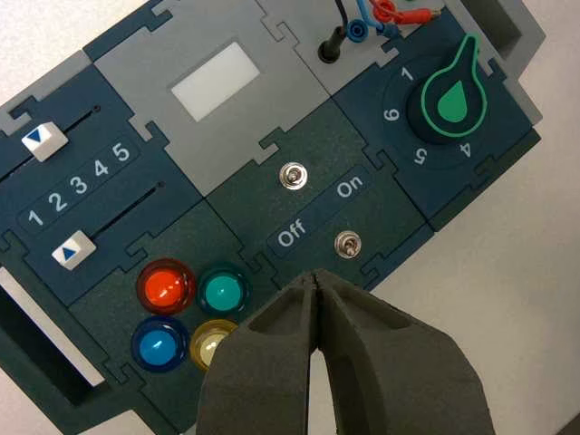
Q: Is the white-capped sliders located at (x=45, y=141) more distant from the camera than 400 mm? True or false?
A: False.
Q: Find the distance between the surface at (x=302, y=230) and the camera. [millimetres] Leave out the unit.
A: 233
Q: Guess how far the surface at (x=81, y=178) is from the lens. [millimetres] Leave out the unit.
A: 213
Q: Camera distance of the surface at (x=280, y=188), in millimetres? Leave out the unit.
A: 231
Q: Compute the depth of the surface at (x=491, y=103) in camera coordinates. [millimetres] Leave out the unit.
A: 251
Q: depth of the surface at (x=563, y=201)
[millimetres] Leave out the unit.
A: 355
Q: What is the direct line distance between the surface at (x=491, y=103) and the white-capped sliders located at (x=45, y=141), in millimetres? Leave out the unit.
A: 264
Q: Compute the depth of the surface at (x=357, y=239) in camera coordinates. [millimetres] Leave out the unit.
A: 237
